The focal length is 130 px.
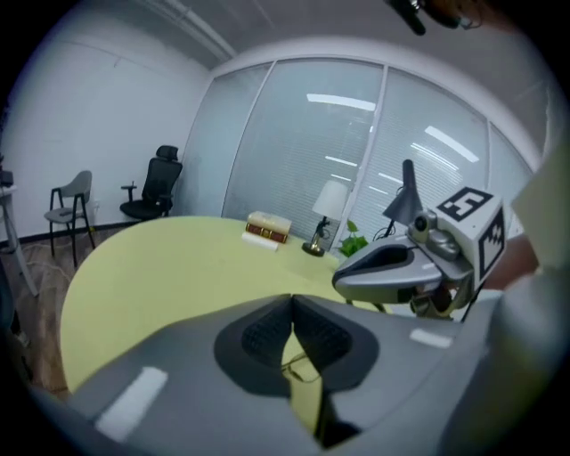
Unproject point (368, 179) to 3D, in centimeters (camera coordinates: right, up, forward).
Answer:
(53.9, 32.2, 80.2)

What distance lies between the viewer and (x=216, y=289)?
27.3 centimetres

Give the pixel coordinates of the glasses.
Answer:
(301, 367)

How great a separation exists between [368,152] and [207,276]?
3.581 ft

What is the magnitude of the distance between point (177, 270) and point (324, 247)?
0.867m

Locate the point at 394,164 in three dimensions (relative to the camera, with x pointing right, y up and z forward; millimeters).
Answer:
(715, 425, 721)

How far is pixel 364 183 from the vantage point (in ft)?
2.670

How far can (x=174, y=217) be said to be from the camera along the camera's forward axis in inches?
20.68

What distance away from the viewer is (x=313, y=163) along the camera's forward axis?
913 millimetres

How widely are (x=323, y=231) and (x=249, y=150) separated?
3.189 feet

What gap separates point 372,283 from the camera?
101mm

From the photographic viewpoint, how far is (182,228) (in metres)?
0.468

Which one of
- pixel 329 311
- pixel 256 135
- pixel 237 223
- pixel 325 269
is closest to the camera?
pixel 329 311

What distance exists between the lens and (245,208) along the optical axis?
1.162m

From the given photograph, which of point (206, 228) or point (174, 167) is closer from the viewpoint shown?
point (206, 228)

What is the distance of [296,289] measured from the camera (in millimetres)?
369

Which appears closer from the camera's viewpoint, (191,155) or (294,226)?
(294,226)

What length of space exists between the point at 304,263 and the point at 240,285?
30.3 centimetres
